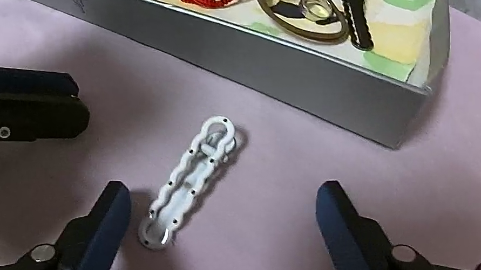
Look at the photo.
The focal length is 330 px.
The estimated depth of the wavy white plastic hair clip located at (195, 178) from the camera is 12.8 centimetres.
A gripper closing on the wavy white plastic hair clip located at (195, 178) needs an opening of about 1.5 centimetres.
